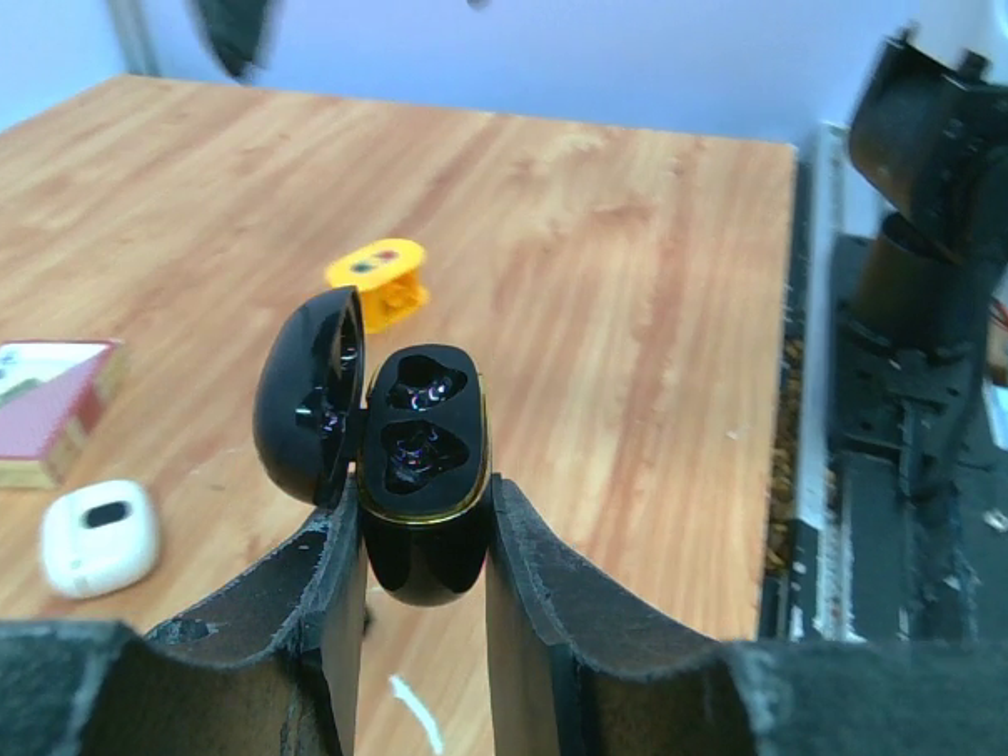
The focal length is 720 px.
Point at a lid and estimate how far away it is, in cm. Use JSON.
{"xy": [314, 367], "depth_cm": 12.0}
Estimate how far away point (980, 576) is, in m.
0.284
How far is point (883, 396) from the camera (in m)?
0.358
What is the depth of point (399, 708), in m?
0.259
